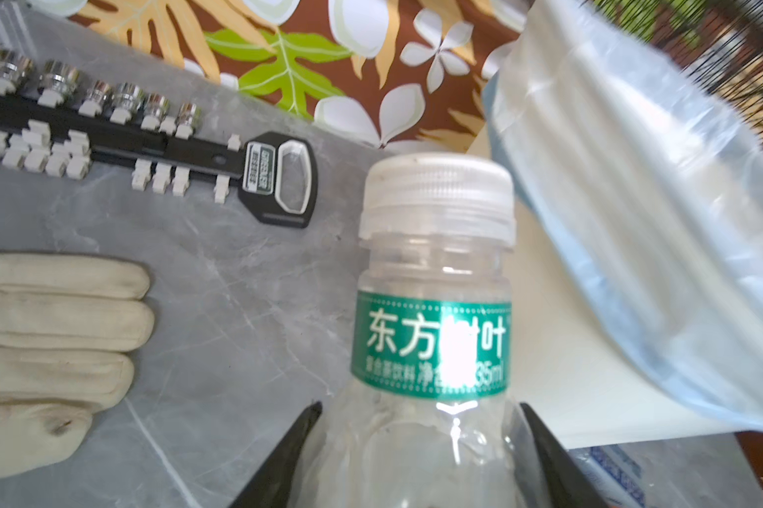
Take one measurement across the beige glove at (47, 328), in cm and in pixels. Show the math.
True size ~ 13.6 cm
Edges: (47, 255), (47, 464)
Apparent size = 464 - 255 = 209 px
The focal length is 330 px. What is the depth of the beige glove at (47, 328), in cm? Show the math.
Depth = focal length * true size / apparent size = 330 * 13.6 / 209 = 21.5 cm
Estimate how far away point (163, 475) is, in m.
0.228
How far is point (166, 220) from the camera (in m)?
0.320
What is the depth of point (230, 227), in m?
0.346
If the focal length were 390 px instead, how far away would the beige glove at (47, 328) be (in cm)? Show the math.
Depth = focal length * true size / apparent size = 390 * 13.6 / 209 = 25.4 cm
